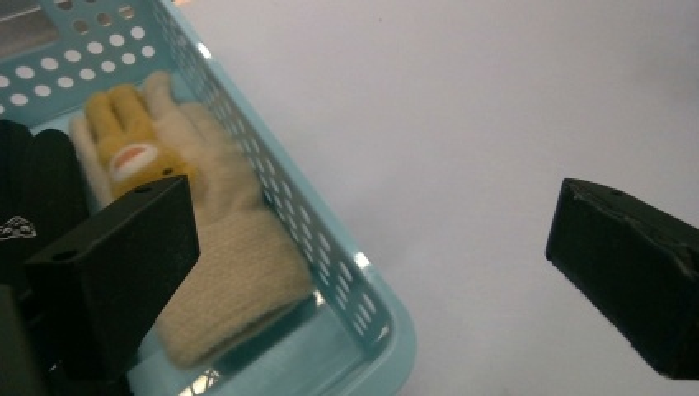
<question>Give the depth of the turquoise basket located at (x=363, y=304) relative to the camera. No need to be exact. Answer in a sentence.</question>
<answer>The distance from the camera to the turquoise basket located at (x=363, y=304) is 14 centimetres.</answer>
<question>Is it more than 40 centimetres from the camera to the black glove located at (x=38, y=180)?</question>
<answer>nope</answer>
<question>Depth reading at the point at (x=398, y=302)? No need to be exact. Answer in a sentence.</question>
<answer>From the lens, the point at (x=398, y=302) is about 12 centimetres away.</answer>
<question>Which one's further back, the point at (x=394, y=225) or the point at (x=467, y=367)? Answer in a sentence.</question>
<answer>Of the point at (x=394, y=225) and the point at (x=467, y=367), the more distant from the viewpoint is the point at (x=394, y=225).</answer>
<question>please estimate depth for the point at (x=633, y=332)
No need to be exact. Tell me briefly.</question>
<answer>The depth of the point at (x=633, y=332) is 7 centimetres.</answer>
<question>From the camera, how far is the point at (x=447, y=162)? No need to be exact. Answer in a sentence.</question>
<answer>The camera is separated from the point at (x=447, y=162) by 25 centimetres.</answer>
